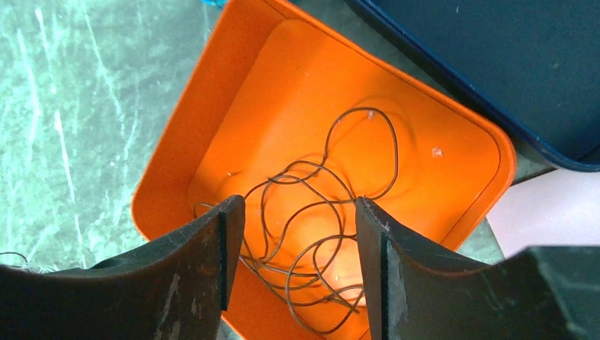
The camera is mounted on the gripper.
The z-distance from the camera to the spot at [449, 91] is 7.6 inches.
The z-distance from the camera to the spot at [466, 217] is 7.2 inches.
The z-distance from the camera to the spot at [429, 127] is 8.1 inches.
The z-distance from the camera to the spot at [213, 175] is 10.9 inches.
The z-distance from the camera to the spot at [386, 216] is 4.5 inches.
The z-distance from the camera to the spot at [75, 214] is 14.1 inches.
